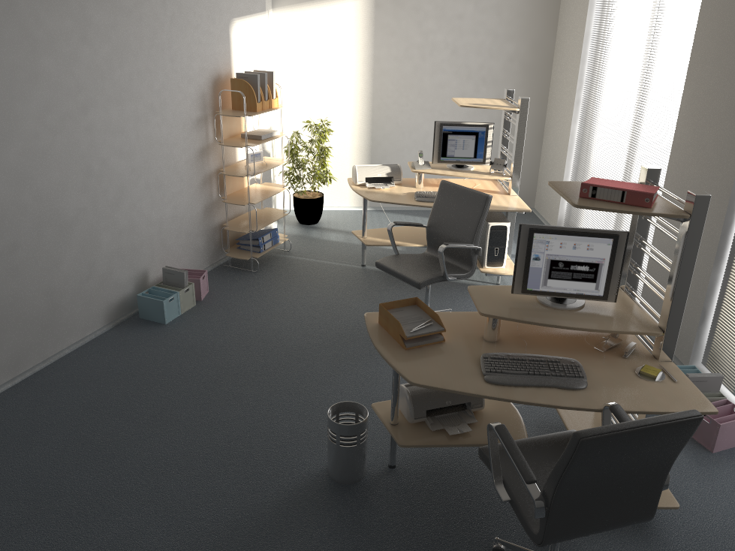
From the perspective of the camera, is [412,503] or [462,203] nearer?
[412,503]

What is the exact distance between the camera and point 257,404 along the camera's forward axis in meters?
4.07

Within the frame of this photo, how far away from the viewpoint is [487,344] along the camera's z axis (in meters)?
3.33

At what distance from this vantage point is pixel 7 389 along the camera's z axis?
415cm

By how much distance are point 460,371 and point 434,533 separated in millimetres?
779

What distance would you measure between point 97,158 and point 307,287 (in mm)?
1969

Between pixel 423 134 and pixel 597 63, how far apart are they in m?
1.99

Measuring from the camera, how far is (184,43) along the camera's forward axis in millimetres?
5124

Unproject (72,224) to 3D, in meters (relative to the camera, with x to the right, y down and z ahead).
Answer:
(-1.96, -0.34, 4.43)

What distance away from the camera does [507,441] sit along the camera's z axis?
2.55 metres

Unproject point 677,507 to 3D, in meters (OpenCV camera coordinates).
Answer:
(1.47, 1.10, 3.15)

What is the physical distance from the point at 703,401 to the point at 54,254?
12.6 ft

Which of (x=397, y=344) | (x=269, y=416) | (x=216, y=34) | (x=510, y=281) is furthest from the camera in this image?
(x=510, y=281)

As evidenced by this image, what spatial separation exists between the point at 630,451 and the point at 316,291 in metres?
3.61

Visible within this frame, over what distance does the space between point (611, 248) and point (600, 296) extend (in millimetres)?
258

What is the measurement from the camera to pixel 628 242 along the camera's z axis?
353cm

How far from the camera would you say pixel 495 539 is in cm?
301

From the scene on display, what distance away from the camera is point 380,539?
3.10 m

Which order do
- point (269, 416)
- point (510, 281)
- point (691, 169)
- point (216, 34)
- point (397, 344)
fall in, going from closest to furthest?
point (397, 344), point (269, 416), point (691, 169), point (216, 34), point (510, 281)

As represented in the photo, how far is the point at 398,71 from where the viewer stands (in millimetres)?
7118

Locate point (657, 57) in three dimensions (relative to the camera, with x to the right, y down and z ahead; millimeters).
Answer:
(2216, -1668, 5072)

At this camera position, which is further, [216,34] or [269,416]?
[216,34]

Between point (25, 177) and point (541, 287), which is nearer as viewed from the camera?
point (541, 287)
